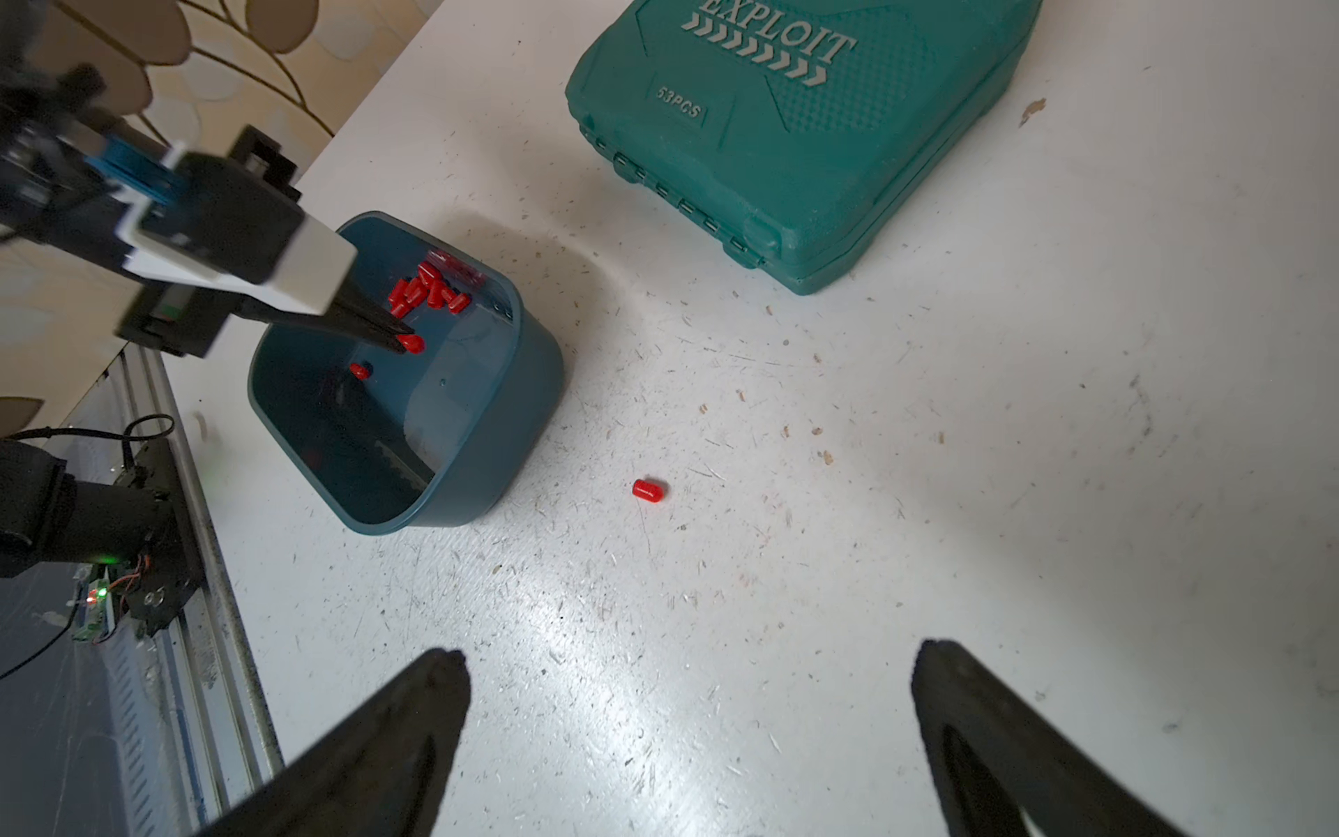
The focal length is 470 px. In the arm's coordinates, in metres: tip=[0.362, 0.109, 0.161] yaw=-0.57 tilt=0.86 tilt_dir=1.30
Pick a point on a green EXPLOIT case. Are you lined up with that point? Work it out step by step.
Green EXPLOIT case: at (783, 114)
Spot straight below the gripper: (783, 630)
Error right in the image ≈ 0.024 m
Error up in the image ≈ 0.248 m
Image right, in the arm's axes = (cos(yaw), sin(yaw)) = (cos(-0.57), sin(-0.57)) = (0.842, -0.540)
Image up, in the arm's axes = (-sin(yaw), cos(yaw)) = (0.540, 0.842)
Move = error right * image right + error up * image up = 0.024 * (0.842, -0.540) + 0.248 * (0.540, 0.842) = (0.154, 0.196) m
New position = tip + move = (0.362, 0.109) + (0.154, 0.196) = (0.516, 0.305) m
Distance to move = sqrt(0.154^2 + 0.196^2) = 0.249 m
Lined up (within 0.02 m)? 0.249 >= 0.02, so no
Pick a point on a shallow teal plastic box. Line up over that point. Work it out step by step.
Shallow teal plastic box: at (406, 446)
Spot straight below the gripper: (783, 630)
Error right in the image ≈ -0.278 m
Error up in the image ≈ 0.113 m
Image right, in the arm's axes = (cos(yaw), sin(yaw)) = (cos(-0.57), sin(-0.57)) = (0.842, -0.540)
Image up, in the arm's axes = (-sin(yaw), cos(yaw)) = (0.540, 0.842)
Move = error right * image right + error up * image up = -0.278 * (0.842, -0.540) + 0.113 * (0.540, 0.842) = (-0.173, 0.245) m
New position = tip + move = (0.362, 0.109) + (-0.173, 0.245) = (0.189, 0.354) m
Distance to move = sqrt((-0.173)^2 + 0.245^2) = 0.300 m
Lined up to begin with (within 0.02 m)? 0.300 >= 0.02, so no
